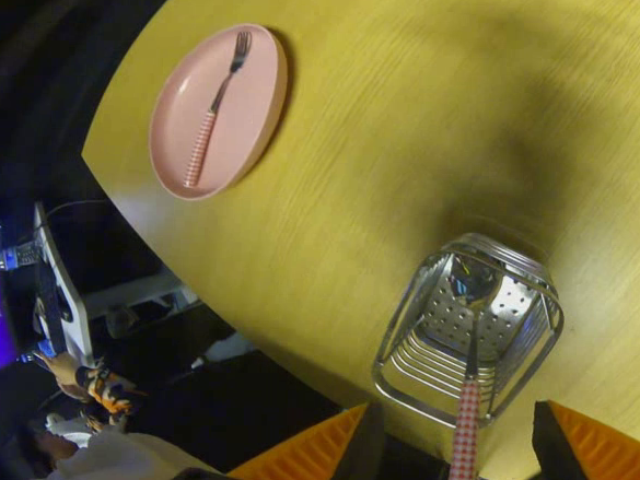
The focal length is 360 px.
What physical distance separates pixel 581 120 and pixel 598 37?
0.286ft

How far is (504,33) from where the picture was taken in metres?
0.205

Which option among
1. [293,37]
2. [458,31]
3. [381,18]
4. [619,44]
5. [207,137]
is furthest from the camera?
[207,137]

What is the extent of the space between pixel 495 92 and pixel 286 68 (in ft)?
0.616

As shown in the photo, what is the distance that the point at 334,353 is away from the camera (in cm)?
31.0

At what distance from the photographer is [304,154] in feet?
1.000

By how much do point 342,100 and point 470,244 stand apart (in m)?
0.173

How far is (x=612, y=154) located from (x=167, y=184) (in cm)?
43.3

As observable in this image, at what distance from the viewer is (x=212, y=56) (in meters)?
0.346

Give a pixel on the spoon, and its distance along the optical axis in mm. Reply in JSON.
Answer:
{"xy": [465, 423], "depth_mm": 146}

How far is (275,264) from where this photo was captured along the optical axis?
1.090ft

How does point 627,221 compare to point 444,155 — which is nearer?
point 627,221

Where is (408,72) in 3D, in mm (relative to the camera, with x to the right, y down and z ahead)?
(55, -151, 249)

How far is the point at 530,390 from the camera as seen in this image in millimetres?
216

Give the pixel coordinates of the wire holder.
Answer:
(467, 330)

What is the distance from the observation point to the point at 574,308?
0.195 meters

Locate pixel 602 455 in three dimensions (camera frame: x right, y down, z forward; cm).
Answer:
(7.7, 7.6, 6.3)

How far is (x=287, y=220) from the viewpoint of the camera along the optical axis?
0.320 m

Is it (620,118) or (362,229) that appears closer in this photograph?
(620,118)

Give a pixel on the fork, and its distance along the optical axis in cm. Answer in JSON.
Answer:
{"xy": [210, 117], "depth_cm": 36.1}

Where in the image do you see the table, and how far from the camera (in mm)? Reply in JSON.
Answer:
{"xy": [520, 117], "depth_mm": 206}

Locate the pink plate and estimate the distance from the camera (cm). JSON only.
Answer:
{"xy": [251, 133], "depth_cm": 32.9}
